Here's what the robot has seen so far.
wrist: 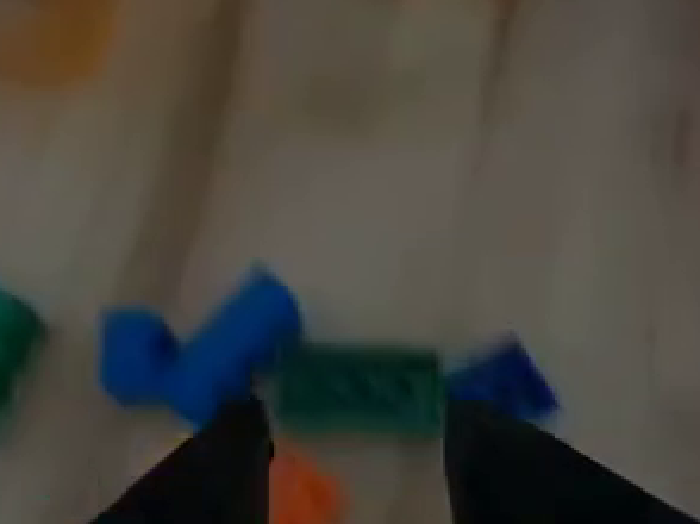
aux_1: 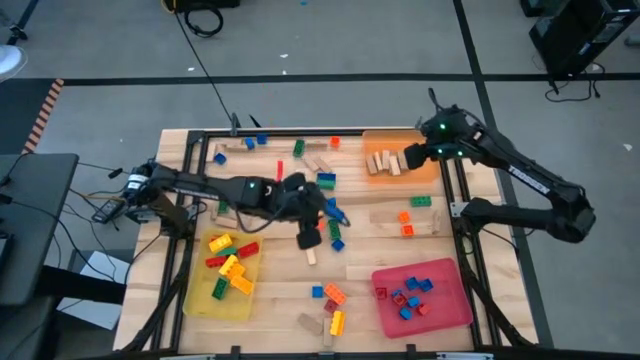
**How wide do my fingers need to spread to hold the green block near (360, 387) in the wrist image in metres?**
0.035 m

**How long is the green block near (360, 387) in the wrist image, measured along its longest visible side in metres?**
0.067 m

